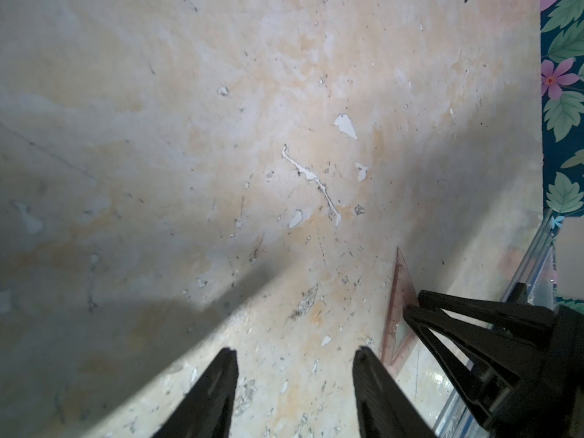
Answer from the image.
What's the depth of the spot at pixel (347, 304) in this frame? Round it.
About 17 cm
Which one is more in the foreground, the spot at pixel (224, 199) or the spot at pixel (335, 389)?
The spot at pixel (224, 199)
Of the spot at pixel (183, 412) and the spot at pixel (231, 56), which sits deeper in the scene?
The spot at pixel (231, 56)
